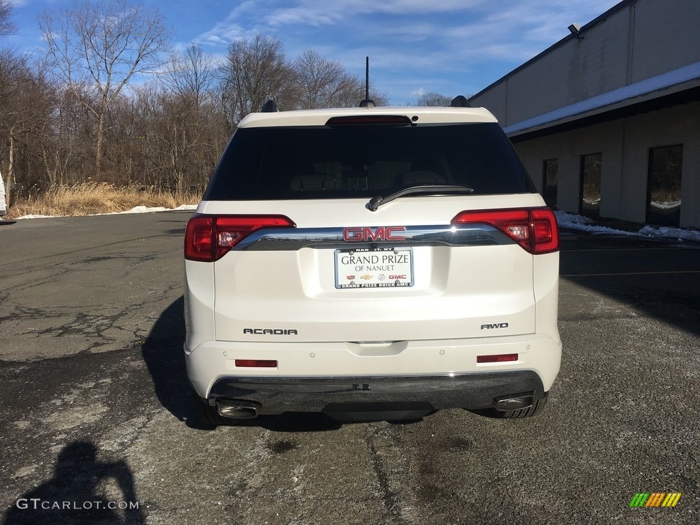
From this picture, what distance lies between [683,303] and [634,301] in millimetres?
522

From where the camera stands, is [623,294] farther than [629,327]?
Yes

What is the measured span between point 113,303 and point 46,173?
2696cm

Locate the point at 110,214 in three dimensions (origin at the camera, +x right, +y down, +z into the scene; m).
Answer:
(-11.66, -2.34, 25.64)

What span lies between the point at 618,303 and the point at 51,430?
19.7ft

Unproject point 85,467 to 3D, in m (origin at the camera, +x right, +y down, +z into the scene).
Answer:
(-1.48, 1.14, 2.94)

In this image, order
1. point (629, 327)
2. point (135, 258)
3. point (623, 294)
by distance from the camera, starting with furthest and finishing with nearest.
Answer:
1. point (135, 258)
2. point (623, 294)
3. point (629, 327)

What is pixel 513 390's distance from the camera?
261 centimetres

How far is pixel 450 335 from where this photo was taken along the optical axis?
2545 mm

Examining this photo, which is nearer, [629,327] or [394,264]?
[394,264]

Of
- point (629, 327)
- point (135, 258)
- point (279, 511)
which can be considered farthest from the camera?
point (135, 258)

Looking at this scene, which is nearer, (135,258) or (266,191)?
(266,191)

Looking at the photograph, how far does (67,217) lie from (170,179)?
577 inches

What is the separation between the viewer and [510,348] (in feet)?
8.41

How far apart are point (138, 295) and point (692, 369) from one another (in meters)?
6.38

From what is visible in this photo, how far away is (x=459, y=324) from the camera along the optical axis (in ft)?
8.35

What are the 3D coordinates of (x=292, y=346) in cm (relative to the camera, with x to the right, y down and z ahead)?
(-28, 40, 254)

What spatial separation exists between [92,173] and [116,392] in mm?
32980

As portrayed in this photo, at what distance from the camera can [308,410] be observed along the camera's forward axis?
2.64 metres

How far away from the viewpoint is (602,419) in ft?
11.1

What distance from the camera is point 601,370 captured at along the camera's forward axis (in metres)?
4.24

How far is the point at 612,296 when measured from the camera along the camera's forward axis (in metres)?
6.77

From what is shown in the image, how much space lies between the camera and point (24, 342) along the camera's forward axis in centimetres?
528
